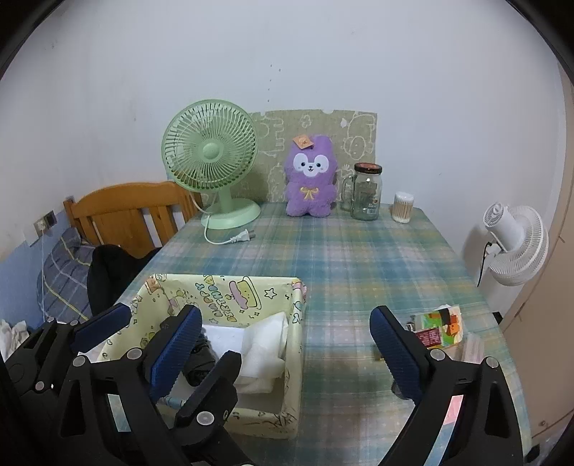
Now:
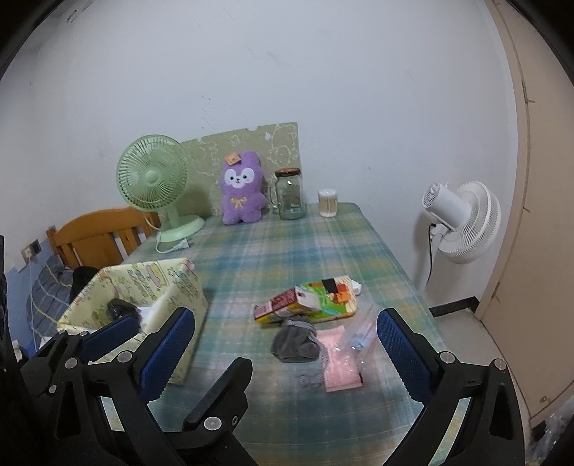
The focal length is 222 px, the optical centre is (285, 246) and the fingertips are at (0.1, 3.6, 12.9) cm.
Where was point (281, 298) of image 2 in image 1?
[422, 337]
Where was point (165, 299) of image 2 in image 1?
[293, 346]
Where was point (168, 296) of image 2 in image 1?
[296, 341]
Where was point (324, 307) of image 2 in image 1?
[442, 340]
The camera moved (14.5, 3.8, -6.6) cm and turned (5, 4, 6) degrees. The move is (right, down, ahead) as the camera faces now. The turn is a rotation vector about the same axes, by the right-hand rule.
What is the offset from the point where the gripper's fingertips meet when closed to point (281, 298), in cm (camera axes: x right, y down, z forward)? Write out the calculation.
In image 1: (422, 337)
Lens distortion: too large to triangulate
Depth by eye ≈ 25.3 cm
Right of the camera = (x − centre x) × depth ÷ focal length = (281 − 285) × 25.3 ÷ 222 = -0.5 cm
Down from the camera = (y − centre y) × depth ÷ focal length = (298 − 246) × 25.3 ÷ 222 = 5.9 cm
Offset = (right, down, depth) − fingertips = (-0.5, 5.9, 25.3) − (0.1, 3.6, 12.9) = (-0.6, 2.3, 12.4) cm
Between the fingers? no
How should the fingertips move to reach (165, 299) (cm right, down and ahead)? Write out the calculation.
In image 1: (293, 346)
Lens distortion: too large to triangulate
Depth by eye ≈ 22.1 cm
Right of the camera ≈ -13.7 cm
Down from the camera ≈ 6.1 cm
Offset = (right, down, depth) − fingertips = (-13.7, 6.1, 22.1) − (0.1, 3.6, 12.9) = (-13.8, 2.5, 9.2) cm
Between the fingers? no
